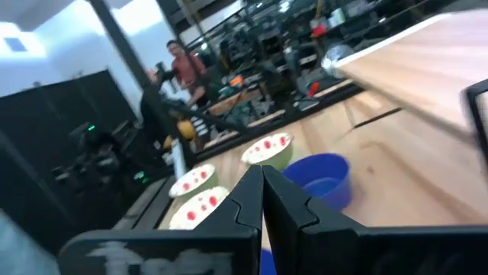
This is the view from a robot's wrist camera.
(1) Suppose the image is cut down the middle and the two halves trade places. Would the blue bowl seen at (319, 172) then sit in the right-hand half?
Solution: no
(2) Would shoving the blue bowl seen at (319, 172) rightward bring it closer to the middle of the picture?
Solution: no
